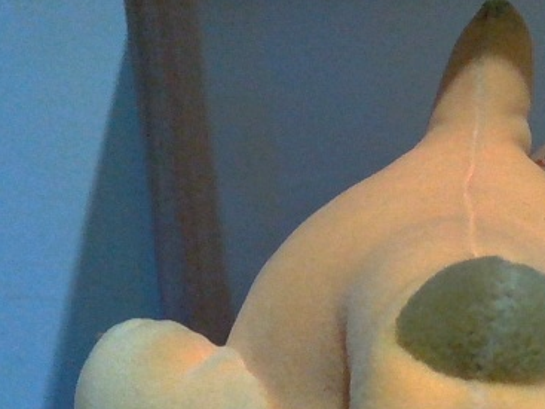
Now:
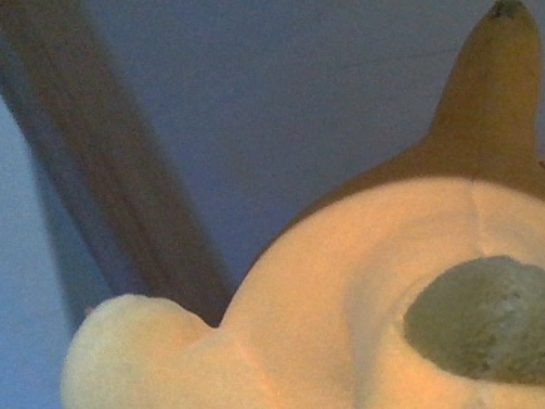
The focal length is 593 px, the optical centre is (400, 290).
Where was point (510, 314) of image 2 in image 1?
moved
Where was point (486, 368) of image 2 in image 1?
moved
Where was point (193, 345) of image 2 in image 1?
moved
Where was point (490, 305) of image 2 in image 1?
moved
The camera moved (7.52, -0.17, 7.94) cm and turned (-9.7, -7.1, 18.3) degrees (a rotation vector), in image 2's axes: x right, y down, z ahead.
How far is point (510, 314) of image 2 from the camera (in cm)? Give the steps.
Match in image 1: it moved, so can't triangulate
Estimated depth ≈ 6.5 cm
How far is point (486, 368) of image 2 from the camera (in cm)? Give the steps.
Match in image 1: it moved, so can't triangulate
Estimated depth ≈ 6.5 cm
